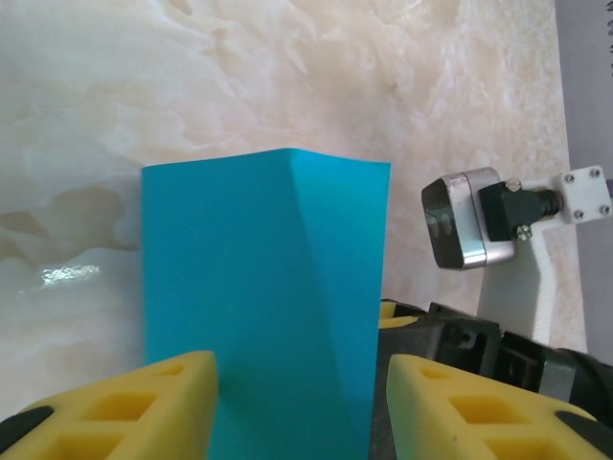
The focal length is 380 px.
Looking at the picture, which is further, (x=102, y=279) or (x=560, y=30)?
(x=560, y=30)

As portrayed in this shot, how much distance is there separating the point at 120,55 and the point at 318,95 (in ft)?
0.356

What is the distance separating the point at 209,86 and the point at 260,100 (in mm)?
28

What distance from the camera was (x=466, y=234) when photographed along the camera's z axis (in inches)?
5.66

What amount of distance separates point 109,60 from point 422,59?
0.763 feet

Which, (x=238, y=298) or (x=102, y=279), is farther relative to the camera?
(x=102, y=279)

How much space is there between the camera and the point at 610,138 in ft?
1.753

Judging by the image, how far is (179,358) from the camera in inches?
3.31

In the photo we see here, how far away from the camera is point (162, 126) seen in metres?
0.161

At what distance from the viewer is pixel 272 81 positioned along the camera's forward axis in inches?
7.83

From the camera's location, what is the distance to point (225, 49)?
0.182 m

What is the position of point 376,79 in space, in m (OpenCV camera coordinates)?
(0.052, -0.104, 0.254)

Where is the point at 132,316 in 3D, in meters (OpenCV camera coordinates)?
(-0.067, 0.033, 0.149)

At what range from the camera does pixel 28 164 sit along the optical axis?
130mm

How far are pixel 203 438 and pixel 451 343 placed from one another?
0.090 metres

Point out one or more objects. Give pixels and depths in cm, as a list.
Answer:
- sheet (259,287): 9.7 cm

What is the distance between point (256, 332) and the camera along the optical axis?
97 mm

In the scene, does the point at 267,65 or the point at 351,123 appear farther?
the point at 351,123
